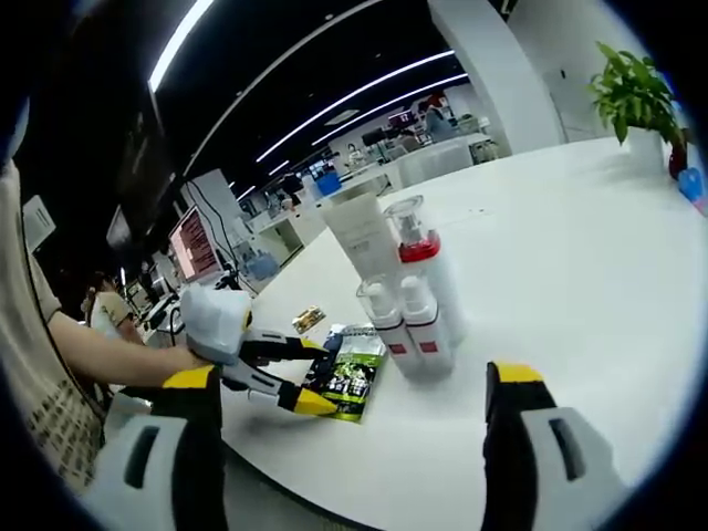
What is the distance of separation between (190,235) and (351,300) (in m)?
0.602

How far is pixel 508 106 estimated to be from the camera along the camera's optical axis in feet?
5.096

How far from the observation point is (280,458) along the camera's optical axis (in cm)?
19.0

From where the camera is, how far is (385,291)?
0.638 feet

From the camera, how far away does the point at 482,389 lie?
0.171 metres

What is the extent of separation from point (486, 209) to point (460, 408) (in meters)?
0.465

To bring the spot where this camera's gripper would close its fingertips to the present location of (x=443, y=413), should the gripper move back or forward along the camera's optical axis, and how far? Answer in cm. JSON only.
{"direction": "forward", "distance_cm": 4.5}

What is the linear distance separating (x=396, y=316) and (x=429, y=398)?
9.7cm

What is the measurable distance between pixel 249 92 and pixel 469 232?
3454 millimetres

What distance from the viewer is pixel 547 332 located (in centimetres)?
17.3

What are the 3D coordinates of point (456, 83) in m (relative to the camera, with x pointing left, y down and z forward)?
(-2.361, -4.111, 3.657)

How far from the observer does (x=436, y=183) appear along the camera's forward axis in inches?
35.92

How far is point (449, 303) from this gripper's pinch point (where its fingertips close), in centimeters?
12.1

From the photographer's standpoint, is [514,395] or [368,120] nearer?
[514,395]

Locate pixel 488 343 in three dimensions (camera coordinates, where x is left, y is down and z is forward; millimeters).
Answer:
(-149, 86, 211)

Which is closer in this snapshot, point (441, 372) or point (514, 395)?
point (514, 395)

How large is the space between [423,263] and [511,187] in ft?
1.783

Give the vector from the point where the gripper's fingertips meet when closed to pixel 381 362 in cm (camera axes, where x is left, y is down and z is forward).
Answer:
(-2.5, 6.6, 14.3)

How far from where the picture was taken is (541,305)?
204 millimetres

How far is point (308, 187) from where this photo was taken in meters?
2.935

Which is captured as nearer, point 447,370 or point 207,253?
point 447,370

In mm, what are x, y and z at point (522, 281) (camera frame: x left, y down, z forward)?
(-231, 22, 253)

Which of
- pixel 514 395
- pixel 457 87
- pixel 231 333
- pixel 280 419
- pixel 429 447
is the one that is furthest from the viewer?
pixel 457 87

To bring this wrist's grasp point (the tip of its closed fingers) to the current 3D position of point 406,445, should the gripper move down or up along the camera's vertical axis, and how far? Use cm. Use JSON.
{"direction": "down", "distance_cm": 10.9}

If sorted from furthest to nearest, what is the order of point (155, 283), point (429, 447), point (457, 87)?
point (457, 87) > point (155, 283) > point (429, 447)

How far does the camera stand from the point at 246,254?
3715 mm

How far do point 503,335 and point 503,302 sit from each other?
0.054 metres
